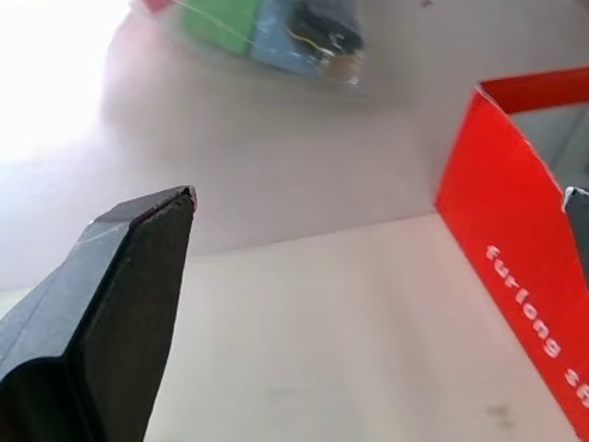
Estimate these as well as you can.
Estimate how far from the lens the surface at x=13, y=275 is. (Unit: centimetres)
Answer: I'd estimate 25.3 cm.
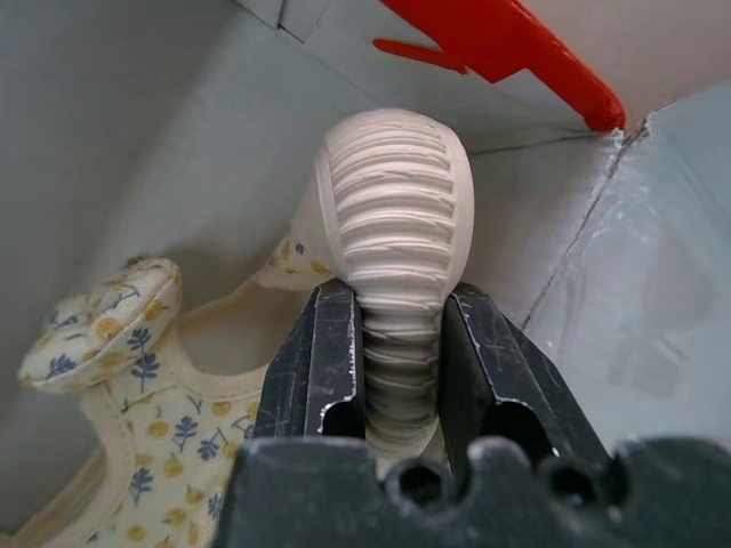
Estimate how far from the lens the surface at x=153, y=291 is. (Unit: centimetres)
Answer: I'd estimate 13.0 cm.
